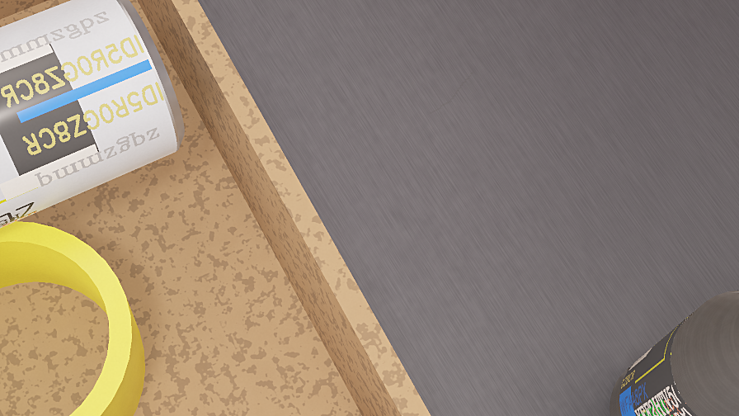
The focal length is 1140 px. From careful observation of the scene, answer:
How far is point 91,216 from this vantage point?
0.485 metres

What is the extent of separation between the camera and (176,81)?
51.3 cm

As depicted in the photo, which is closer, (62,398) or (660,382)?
(660,382)

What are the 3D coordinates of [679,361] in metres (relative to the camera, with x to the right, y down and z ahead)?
(0.106, 0.053, 0.393)

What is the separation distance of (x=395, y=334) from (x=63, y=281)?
139 millimetres

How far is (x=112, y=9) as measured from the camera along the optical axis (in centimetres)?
40.4

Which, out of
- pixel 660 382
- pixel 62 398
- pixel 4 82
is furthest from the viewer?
pixel 62 398

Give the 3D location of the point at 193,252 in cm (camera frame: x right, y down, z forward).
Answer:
(-7.4, 1.9, 48.3)

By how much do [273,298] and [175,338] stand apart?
43mm

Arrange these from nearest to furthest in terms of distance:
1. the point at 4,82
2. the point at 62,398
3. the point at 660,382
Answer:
1. the point at 4,82
2. the point at 660,382
3. the point at 62,398

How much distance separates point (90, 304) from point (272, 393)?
0.275 ft

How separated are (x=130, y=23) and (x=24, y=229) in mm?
91

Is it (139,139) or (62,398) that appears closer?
(139,139)

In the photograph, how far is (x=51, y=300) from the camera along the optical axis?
47.0 centimetres

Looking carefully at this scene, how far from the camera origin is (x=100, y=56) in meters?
0.396

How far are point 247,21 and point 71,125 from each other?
0.155 meters

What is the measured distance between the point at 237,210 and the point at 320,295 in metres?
0.079

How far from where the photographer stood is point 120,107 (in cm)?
39.9

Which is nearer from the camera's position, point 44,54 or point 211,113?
point 44,54

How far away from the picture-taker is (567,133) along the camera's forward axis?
52.2cm

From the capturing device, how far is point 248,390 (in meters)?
0.463

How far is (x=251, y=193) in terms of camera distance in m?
0.471

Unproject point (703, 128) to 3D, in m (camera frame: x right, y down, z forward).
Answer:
(0.154, -0.037, 0.528)
